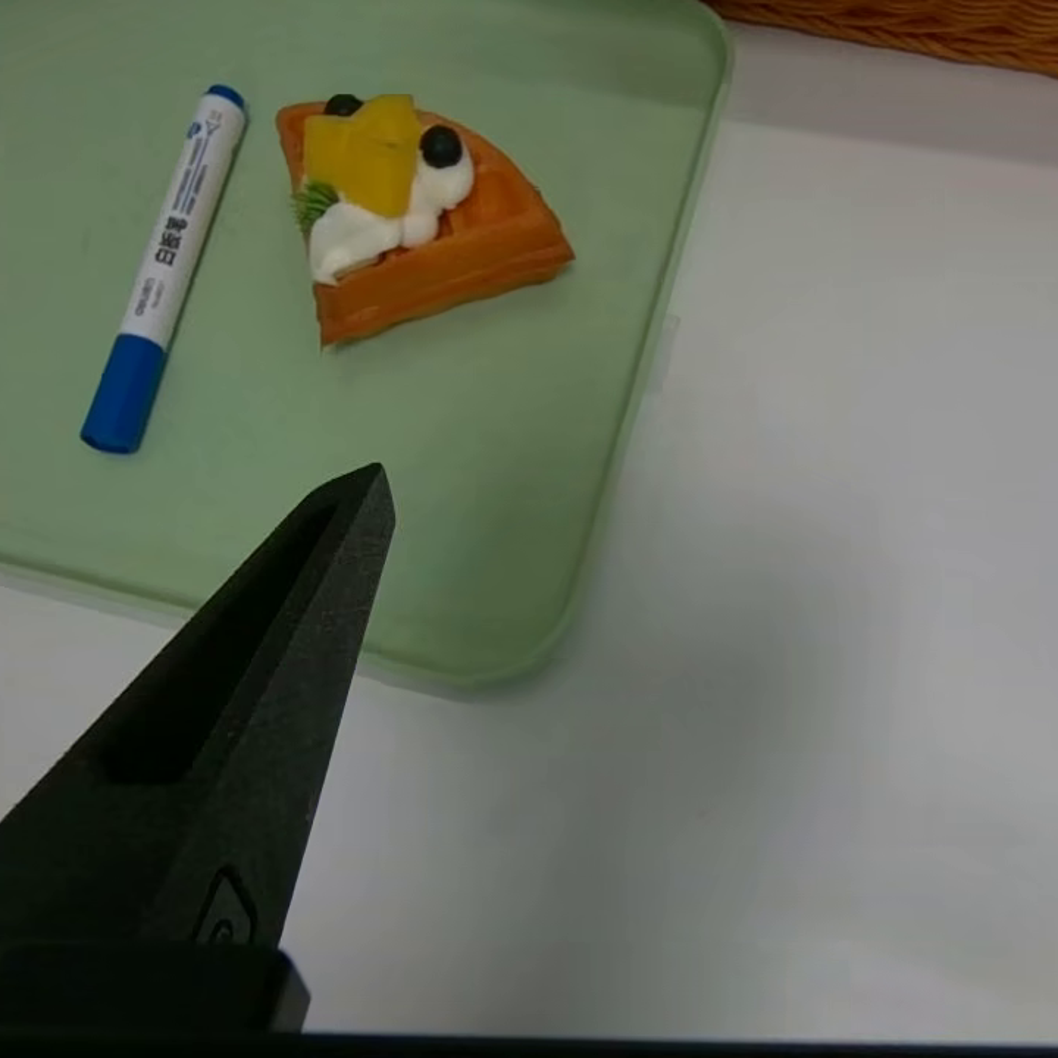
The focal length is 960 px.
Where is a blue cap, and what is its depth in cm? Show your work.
Position in the image: (137, 362)
Opposite edges: (106, 450), (143, 339)
Span in the image = √((143 - 106)² + (450 - 339)²) = 117 px
Actual span ≈ 4.0 cm
Depth = focal length · actual span / span in the image = 960 · 4.0 / 117 = 32.8 cm
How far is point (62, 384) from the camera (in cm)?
33.2
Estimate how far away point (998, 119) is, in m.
0.341
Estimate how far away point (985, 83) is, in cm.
34.6
